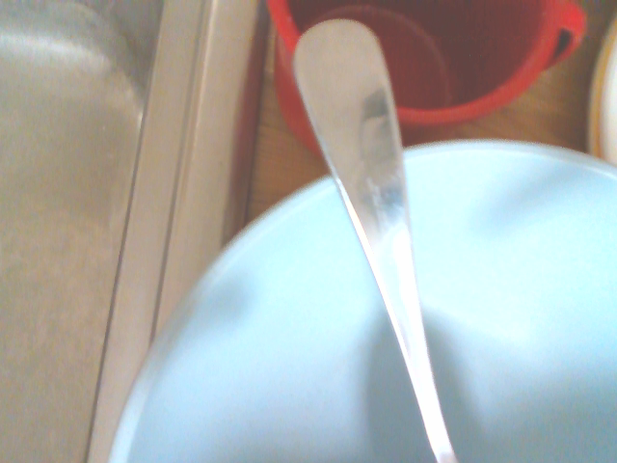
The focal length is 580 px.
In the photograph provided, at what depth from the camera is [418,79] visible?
0.268 meters

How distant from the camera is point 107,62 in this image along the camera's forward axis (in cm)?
40.8

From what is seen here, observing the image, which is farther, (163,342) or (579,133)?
(579,133)

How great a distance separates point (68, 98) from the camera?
0.412 metres

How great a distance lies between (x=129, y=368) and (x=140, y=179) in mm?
70

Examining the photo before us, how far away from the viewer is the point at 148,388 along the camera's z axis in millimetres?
139

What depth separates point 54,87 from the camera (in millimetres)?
411

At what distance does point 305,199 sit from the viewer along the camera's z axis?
141 mm

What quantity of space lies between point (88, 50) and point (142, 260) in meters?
0.247

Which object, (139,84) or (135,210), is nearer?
(135,210)

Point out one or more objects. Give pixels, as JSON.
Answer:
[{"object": "handle", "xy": [370, 184]}, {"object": "red mug", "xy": [501, 83]}]

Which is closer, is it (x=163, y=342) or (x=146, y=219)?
(x=163, y=342)

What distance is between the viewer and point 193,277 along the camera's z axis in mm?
221

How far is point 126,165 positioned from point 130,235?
0.663 feet

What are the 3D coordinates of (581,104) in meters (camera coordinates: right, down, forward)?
(0.125, -0.056, 0.272)

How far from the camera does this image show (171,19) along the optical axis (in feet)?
0.778

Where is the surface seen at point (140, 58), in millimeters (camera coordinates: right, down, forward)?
(-115, -114, 400)

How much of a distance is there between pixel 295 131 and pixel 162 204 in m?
0.063
